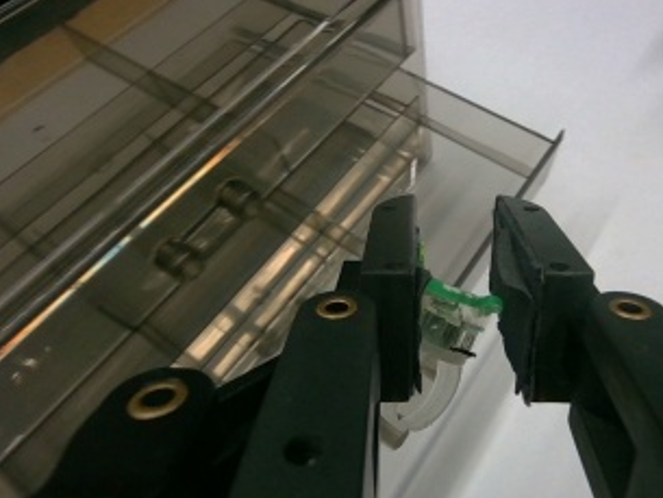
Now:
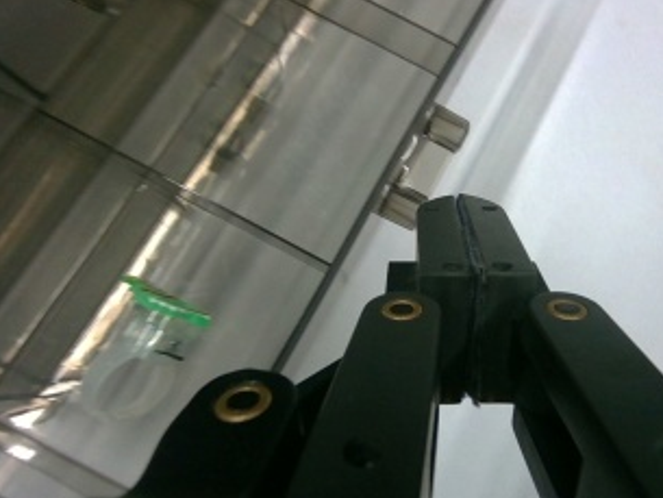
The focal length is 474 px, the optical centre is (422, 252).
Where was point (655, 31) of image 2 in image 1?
[651, 258]
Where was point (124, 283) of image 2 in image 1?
hidden
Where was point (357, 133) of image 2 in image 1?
hidden
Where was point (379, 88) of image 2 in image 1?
hidden
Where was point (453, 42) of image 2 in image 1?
[469, 260]
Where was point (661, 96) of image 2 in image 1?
hidden
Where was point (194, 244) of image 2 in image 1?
hidden
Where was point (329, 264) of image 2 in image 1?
hidden
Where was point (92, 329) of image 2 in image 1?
hidden
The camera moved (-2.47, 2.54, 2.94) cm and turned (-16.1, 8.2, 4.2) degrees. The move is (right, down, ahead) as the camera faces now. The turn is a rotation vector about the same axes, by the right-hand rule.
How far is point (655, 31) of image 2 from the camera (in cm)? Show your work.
Match in image 1: (651, 258)
Lens distortion: small
Without the rotation = (651, 258) rotated by (16.1, -8.2, -4.2) degrees = (574, 111)
Shift in x = 574 - 655 = -81 px
Pixels from centre = 574 - 422 = 152 px
Depth = (focal length * move right - pixels from centre * move ahead) / shift = (474 * (-2.47) - 152 * 2.94) / (-81) = (-1170.78 - 446.88) / (-81) = -1617.66 / (-81) = 20.0 cm
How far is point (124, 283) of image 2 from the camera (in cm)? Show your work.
Match in image 1: hidden, so can't triangulate
Depth by eye ≈ 16.4 cm
